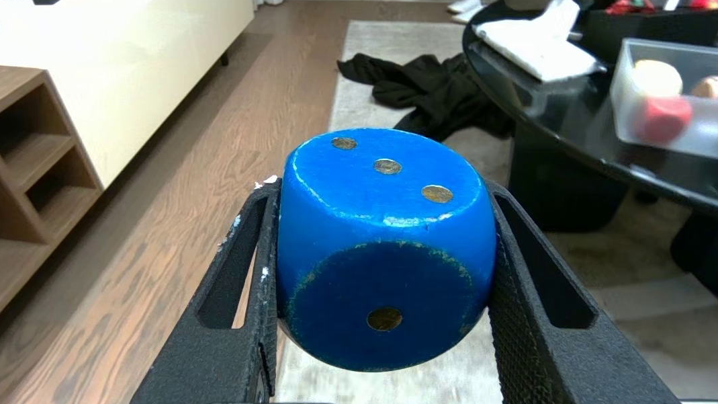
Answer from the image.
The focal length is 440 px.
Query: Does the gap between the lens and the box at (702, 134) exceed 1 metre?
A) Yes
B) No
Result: B) No
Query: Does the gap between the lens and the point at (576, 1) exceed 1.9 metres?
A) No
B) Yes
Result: A) No
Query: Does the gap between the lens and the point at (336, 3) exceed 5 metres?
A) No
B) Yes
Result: A) No
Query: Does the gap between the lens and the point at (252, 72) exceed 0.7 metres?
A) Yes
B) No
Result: A) Yes
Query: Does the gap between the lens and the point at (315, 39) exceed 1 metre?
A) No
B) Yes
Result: B) Yes
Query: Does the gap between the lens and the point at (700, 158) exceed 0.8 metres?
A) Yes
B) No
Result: B) No
